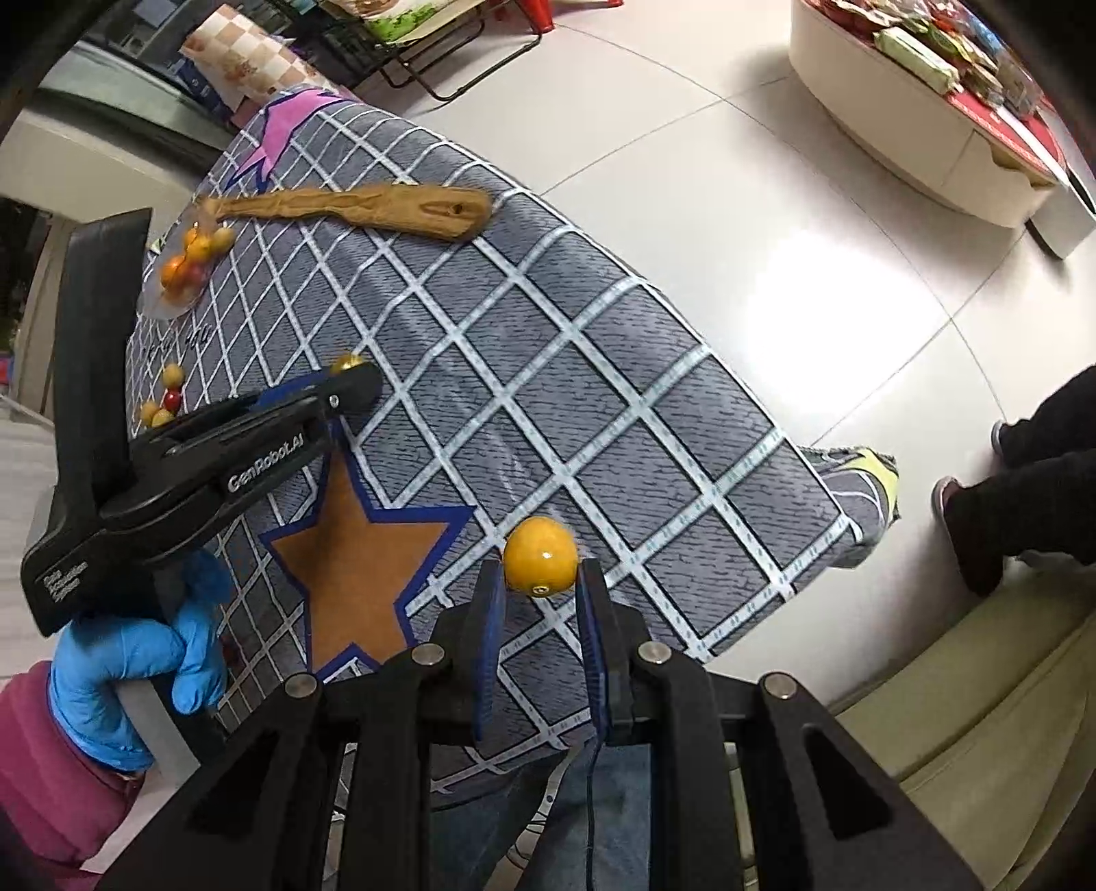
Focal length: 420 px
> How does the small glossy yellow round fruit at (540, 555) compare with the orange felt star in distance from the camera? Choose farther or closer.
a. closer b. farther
a
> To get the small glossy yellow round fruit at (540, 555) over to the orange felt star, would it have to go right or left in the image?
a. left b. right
a
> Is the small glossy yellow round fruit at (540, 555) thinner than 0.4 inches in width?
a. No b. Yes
a
